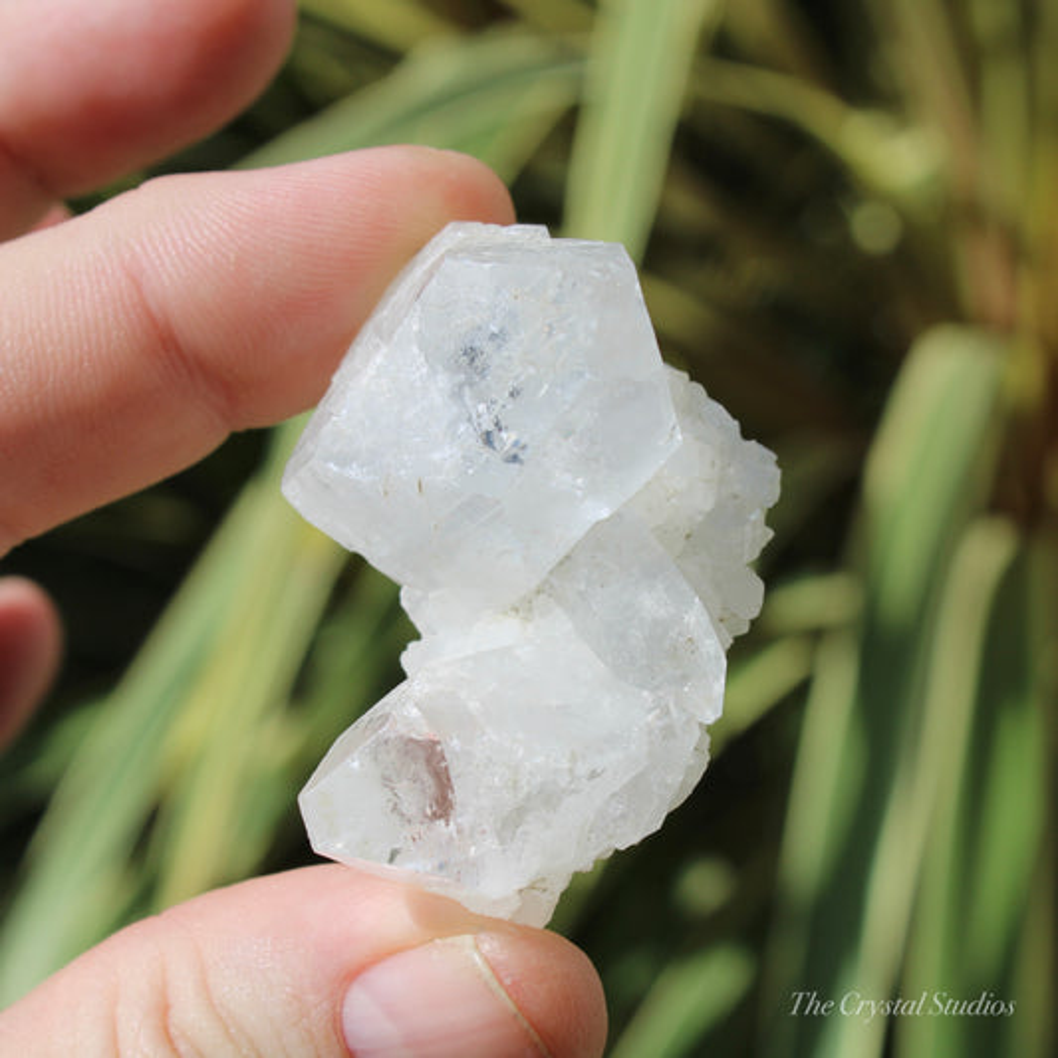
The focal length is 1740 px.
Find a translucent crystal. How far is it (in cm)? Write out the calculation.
Pixel: (529, 564)
Edges: (517, 916), (534, 231)
Size in pixels = sqrt((534 - 517)^2 + (916 - 231)^2) = 685 px
Real size: about 4.6 cm
Distance from the camera = focal length * real size / size in pixels = 1740 * 4.6 / 685 = 11.7 cm
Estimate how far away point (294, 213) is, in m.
0.146
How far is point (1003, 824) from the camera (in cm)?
16.3
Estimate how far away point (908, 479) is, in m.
0.164
